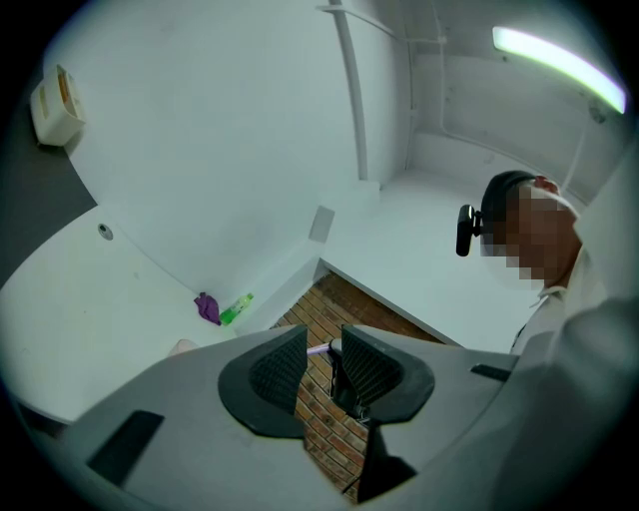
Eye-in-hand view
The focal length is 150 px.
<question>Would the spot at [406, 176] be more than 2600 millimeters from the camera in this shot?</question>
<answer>nope</answer>
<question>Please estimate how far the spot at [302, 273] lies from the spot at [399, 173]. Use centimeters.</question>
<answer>Best guess: 152.8 centimeters.</answer>
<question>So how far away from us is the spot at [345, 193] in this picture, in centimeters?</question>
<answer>Its depth is about 100.1 centimeters.</answer>
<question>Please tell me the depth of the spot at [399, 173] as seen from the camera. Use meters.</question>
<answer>1.446 meters from the camera.</answer>
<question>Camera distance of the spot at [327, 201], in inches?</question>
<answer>Depth: 37.3 inches.</answer>
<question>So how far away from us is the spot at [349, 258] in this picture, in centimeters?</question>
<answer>87.4 centimeters or so.</answer>
